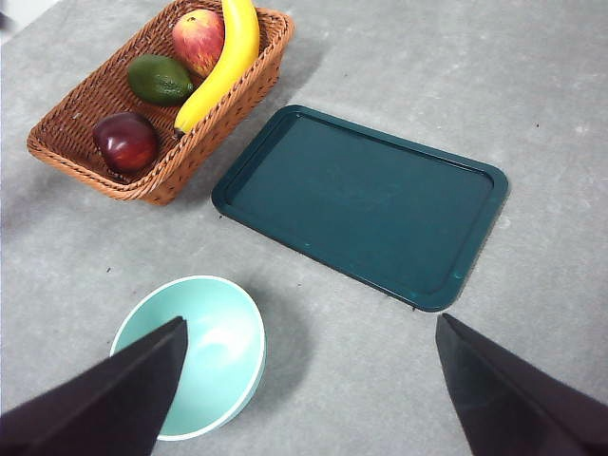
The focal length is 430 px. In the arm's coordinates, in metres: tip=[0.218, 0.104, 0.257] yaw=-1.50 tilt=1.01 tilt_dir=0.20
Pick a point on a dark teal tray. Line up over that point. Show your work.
Dark teal tray: pixel (361, 203)
Spot straight below the gripper: below the image
Gap right in the image ≈ 0.006 m
Gap up in the image ≈ 0.219 m
Image right, in the arm's axes = (cos(yaw), sin(yaw)) = (cos(-1.50), sin(-1.50)) = (0.071, -0.997)
Image up, in the arm's axes = (-sin(yaw), cos(yaw)) = (0.997, 0.071)
Move = gap right × image right + gap up × image up = 0.006 × (0.071, -0.997) + 0.219 × (0.997, 0.071) = (0.219, 0.010) m
Goal = tip + move = (0.218, 0.104) + (0.219, 0.010) = (0.437, 0.114) m
Distance to move = √(0.219² + 0.010²) = 0.219 m
Already lined up (within 0.02 m)? 0.219 ≥ 0.02, so no
